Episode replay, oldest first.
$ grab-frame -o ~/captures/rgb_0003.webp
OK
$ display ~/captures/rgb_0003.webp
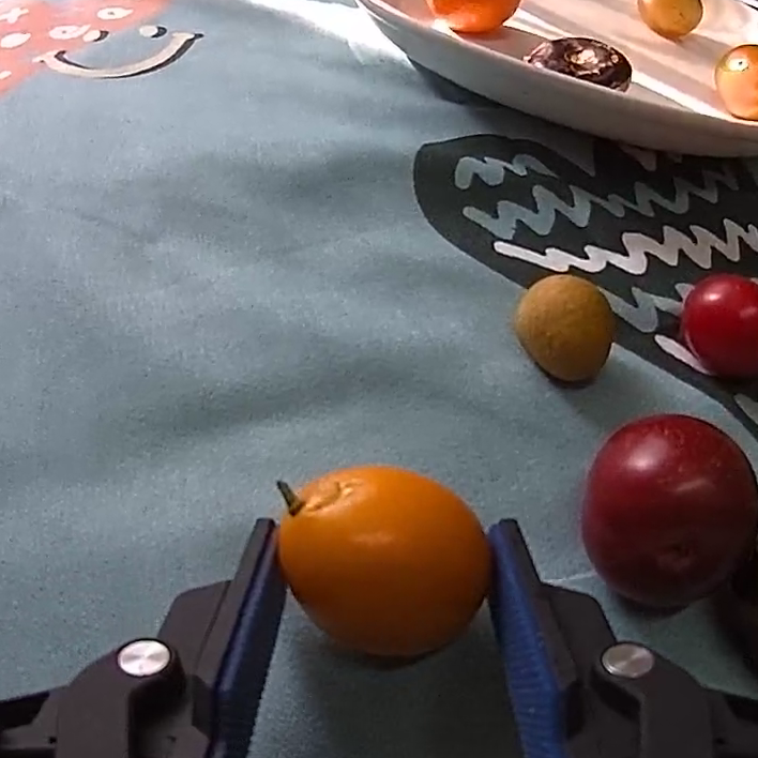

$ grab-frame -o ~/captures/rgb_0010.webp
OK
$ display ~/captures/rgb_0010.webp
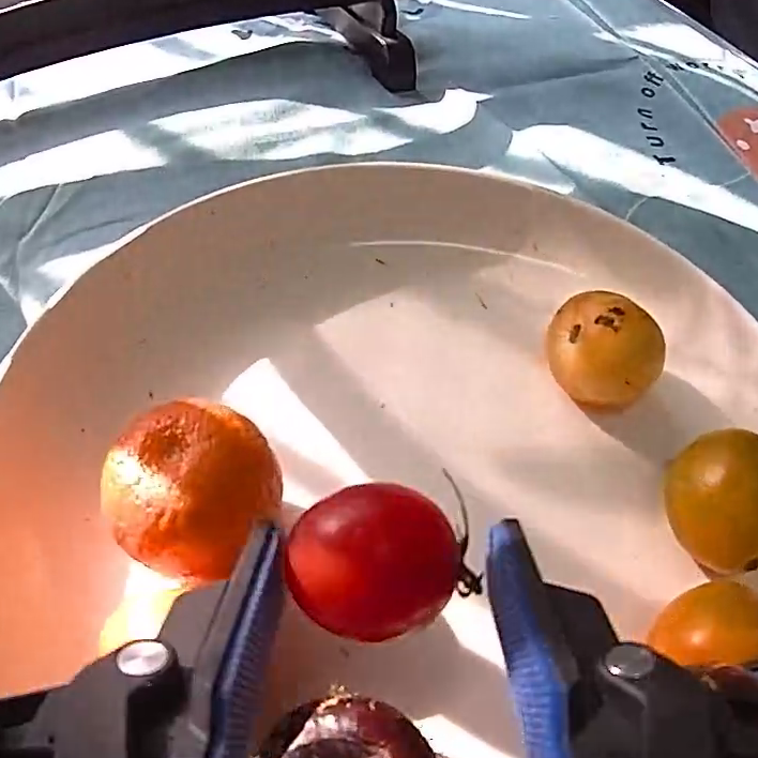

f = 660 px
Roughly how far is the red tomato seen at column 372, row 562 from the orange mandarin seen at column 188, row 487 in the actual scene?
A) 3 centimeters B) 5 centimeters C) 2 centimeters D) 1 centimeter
B
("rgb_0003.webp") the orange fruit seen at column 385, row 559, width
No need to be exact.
4 centimeters
